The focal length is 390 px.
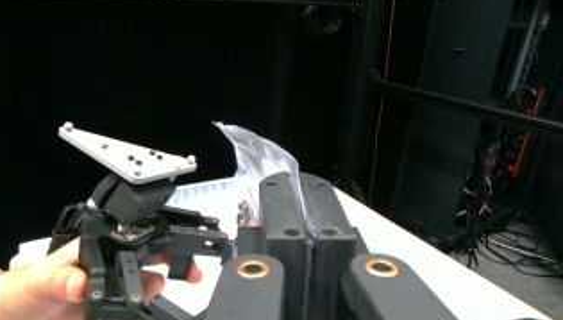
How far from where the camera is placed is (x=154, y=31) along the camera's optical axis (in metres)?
1.087

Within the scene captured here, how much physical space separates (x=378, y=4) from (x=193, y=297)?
1.287 metres

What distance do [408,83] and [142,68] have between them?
1.090 metres

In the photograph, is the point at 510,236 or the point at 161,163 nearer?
the point at 161,163

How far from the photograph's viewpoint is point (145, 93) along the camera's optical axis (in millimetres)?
1134

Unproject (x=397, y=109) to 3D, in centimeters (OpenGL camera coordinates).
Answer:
(49.0, 21.0, -168.8)

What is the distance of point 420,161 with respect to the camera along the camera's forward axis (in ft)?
5.785

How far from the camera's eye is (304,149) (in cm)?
155.7

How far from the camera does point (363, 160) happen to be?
5.611 feet

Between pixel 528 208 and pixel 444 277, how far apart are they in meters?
1.699

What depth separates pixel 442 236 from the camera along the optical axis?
1734 millimetres

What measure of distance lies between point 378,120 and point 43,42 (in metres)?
1.223

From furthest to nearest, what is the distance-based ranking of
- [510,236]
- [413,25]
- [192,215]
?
[510,236], [413,25], [192,215]

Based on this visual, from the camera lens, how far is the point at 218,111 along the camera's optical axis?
4.243 ft

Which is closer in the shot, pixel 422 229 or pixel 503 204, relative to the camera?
pixel 422 229

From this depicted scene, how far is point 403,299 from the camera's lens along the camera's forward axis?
63 mm

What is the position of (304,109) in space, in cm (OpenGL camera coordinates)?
(8.6, 18.9, -149.4)

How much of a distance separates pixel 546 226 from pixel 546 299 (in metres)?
0.362

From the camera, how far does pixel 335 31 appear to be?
144.6 cm

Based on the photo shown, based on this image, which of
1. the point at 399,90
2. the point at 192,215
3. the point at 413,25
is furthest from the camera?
the point at 413,25

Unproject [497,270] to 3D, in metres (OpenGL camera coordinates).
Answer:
(0.931, -0.480, -1.704)

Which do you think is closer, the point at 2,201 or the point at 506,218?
the point at 2,201

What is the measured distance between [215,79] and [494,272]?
1419 millimetres
